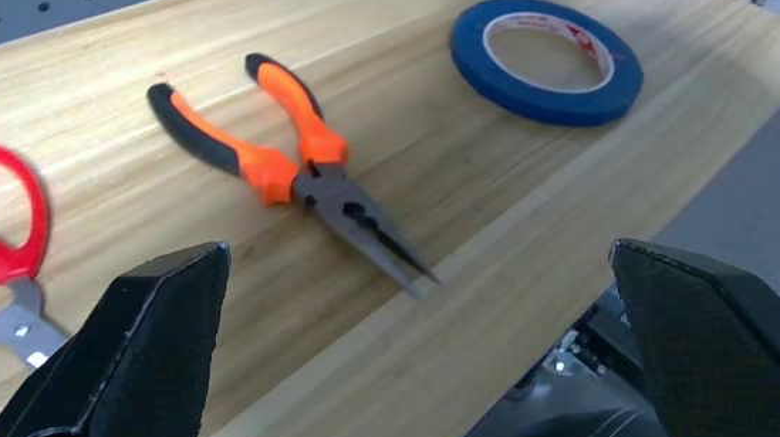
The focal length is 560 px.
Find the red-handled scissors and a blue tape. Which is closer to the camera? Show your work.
Red-handled scissors: at (19, 328), depth ≈ 18.9 cm
Blue tape: at (596, 105), depth ≈ 29.8 cm
Comparison: 18.9 < 29.8
Closer to the camera: red-handled scissors
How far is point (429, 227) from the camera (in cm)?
24.6
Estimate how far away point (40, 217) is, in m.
0.215
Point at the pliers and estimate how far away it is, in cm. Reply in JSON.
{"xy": [318, 186], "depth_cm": 23.2}
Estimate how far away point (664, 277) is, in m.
0.089
